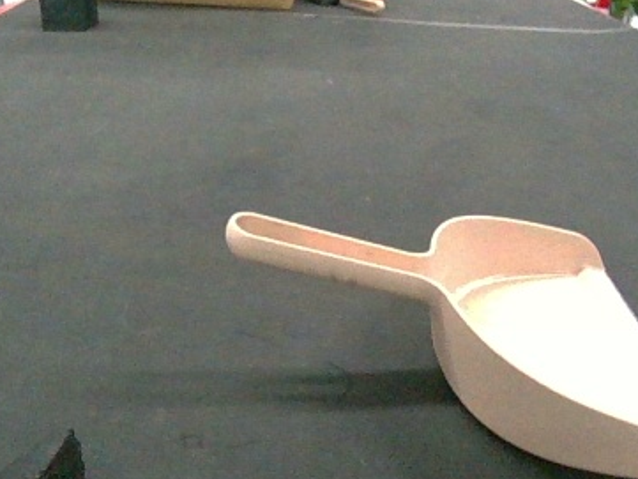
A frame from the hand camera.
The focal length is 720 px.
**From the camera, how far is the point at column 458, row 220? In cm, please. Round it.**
Approx. 49 centimeters

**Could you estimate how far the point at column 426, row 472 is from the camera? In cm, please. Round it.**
Approx. 37 centimeters

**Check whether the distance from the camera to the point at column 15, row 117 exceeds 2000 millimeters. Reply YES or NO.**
NO

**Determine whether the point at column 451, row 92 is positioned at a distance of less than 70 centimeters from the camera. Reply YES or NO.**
NO

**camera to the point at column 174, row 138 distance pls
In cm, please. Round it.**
Approx. 81 centimeters

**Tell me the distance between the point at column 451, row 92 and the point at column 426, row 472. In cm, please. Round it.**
Approx. 74 centimeters

